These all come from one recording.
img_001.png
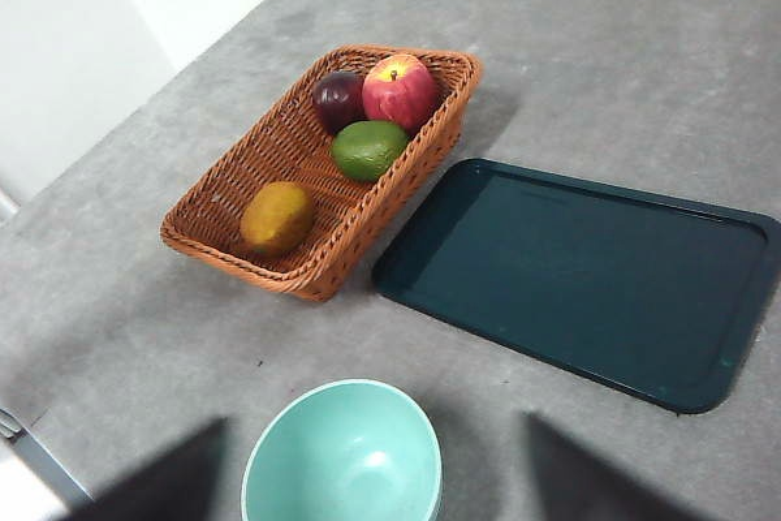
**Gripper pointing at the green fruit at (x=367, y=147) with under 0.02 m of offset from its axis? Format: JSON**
{"answer": true}

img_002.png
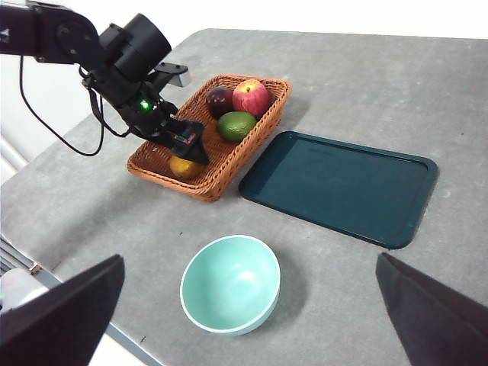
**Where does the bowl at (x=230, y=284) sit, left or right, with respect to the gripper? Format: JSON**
{"answer": "left"}

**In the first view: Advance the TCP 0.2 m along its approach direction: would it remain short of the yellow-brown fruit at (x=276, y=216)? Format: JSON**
{"answer": true}

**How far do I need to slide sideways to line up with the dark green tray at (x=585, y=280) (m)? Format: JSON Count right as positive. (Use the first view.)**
{"right_m": 0.152}

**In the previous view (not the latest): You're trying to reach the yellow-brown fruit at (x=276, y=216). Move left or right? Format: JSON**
{"answer": "left"}

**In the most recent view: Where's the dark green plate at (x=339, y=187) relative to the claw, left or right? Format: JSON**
{"answer": "right"}

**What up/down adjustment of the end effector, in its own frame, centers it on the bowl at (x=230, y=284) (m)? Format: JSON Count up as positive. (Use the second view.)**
{"up_m": -0.214}

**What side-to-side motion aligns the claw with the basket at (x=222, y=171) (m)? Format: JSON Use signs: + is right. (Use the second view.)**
{"right_m": -0.042}

